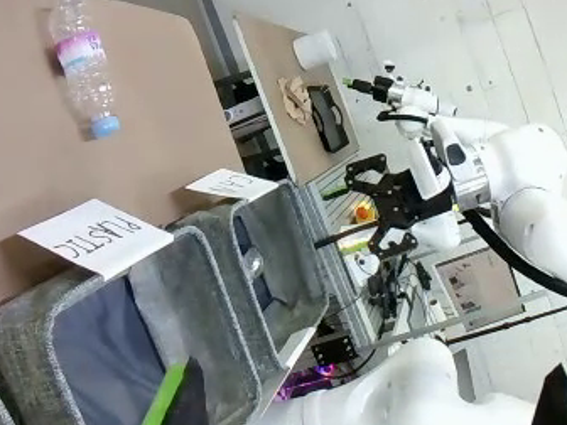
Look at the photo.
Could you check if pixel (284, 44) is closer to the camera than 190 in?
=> Yes
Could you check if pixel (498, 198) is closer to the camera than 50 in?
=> Yes
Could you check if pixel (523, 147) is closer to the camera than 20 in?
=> No
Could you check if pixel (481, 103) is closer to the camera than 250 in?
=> Yes
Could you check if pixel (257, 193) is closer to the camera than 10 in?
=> No
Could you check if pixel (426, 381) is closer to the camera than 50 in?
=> Yes
